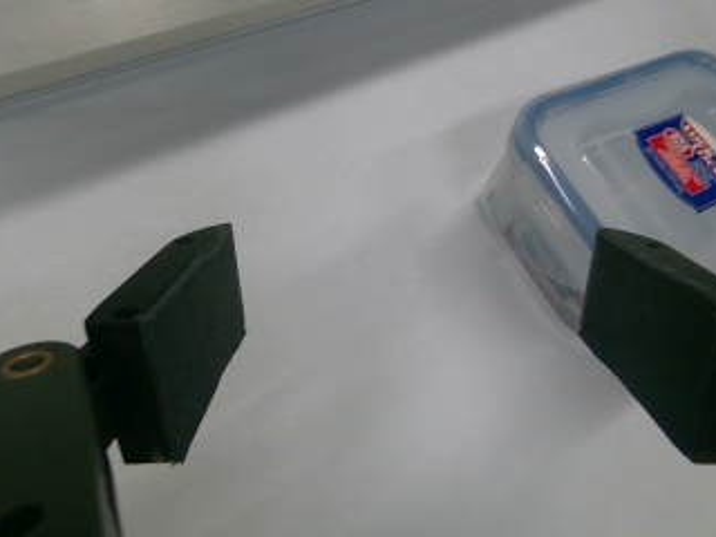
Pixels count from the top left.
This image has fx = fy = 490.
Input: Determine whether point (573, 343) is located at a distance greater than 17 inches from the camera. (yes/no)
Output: no
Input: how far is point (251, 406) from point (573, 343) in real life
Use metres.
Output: Looks like 0.123 metres.
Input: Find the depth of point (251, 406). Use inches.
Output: I'd say 6.0 inches.
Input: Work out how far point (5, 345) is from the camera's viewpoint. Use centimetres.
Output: Looks like 14.7 centimetres.
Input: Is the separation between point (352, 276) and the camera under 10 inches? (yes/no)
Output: yes
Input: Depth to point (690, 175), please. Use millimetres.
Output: I'd estimate 162 millimetres.
